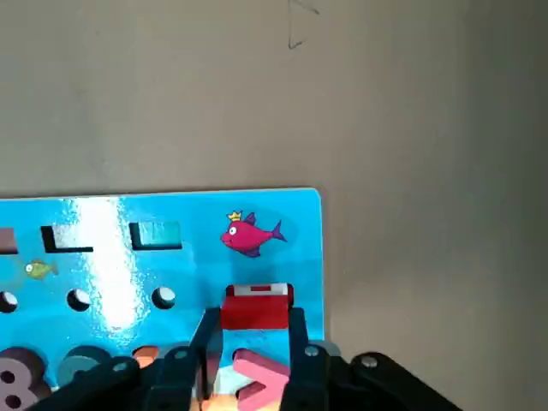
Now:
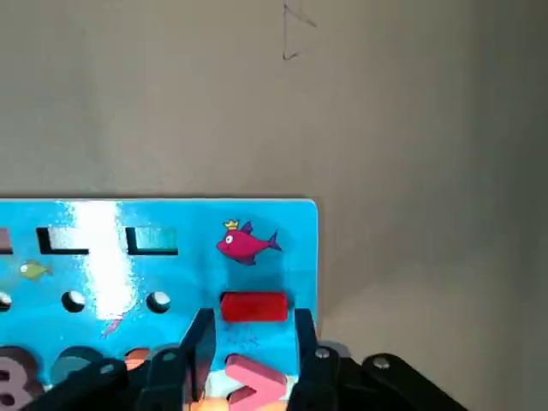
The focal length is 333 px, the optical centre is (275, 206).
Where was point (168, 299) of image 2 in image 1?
[173, 294]
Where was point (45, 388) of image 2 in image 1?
[52, 389]
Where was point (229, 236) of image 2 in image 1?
[233, 228]
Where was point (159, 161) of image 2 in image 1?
[161, 155]
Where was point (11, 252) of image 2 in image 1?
[16, 251]
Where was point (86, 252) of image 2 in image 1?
[91, 249]
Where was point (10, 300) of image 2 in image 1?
[16, 300]
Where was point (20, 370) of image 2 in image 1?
[26, 371]
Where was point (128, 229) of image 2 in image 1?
[131, 225]
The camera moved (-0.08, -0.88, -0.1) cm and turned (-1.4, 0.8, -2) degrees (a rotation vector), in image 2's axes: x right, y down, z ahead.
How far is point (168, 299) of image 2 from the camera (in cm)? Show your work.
Match in image 1: (173, 294)
Lens distortion: small
With the camera's turn undone = (173, 294) rotated by (1.4, -0.8, 2) degrees = (166, 282)
Shift in y = 282 − 299 = -17 px
Pixels from centre = 282 − 206 = 76 px
Depth = (focal length × move down − pixels from centre × move ahead) / shift = (333 × (-0.88) − 76 × (-0.1)) / (-17) = (-293.04 − (-7.6)) / (-17) = -285.44 / (-17) = 16.8 cm
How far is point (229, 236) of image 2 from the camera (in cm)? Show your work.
Match in image 1: (233, 228)
Lens distortion: small
With the camera's turn undone = (233, 228) rotated by (1.4, -0.8, 2) degrees = (228, 218)
Shift in y = 218 − 236 = -18 px
Pixels from centre = 218 − 206 = 12 px
Depth = (focal length × move down − pixels from centre × move ahead) / shift = (333 × (-0.88) − 12 × (-0.1)) / (-18) = (-293.04 − (-1.2)) / (-18) = -291.84 / (-18) = 16.2 cm
